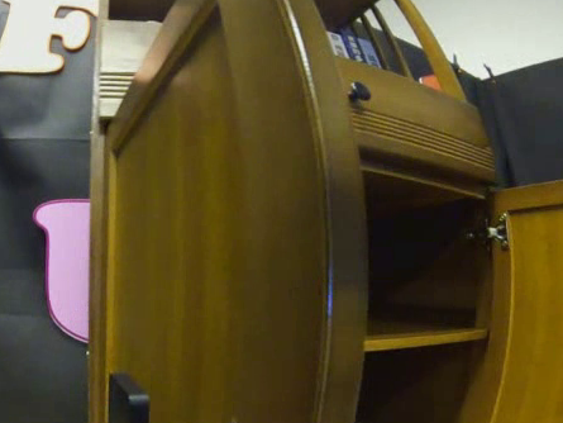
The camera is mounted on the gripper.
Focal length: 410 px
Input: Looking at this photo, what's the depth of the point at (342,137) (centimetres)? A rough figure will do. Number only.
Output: 12
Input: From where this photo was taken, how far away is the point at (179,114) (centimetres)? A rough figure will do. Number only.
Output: 20
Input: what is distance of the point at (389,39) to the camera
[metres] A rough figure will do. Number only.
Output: 0.73
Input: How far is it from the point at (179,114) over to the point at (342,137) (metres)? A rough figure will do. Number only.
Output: 0.12
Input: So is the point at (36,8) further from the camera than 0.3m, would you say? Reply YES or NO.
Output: YES
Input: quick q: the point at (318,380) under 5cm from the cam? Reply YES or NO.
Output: NO
